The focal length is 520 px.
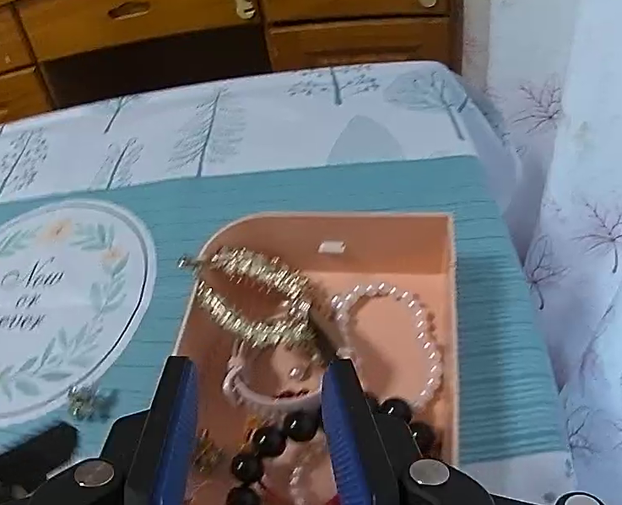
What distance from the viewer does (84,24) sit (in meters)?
0.883

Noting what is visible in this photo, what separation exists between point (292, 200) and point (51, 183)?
24.4 centimetres

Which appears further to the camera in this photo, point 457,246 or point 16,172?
point 16,172

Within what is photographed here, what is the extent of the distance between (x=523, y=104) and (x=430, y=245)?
0.399 metres

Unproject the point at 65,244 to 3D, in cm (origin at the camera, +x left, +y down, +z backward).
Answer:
(20.0, -0.7, -39.2)

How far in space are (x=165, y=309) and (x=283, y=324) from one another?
0.319 ft

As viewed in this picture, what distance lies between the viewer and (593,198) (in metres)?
0.432

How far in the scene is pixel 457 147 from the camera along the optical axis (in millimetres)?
417

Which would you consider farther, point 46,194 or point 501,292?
point 46,194

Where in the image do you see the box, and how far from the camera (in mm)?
(446, 260), 293 mm

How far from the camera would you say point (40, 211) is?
427 millimetres

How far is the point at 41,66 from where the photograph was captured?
3.106 feet

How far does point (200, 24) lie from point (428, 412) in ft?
2.806

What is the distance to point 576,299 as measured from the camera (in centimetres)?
49.2

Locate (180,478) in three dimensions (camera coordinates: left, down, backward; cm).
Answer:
(2.2, 4.0, -8.3)

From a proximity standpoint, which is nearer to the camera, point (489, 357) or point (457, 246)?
point (489, 357)

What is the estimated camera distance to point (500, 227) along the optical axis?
1.162 ft

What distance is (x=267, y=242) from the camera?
315mm
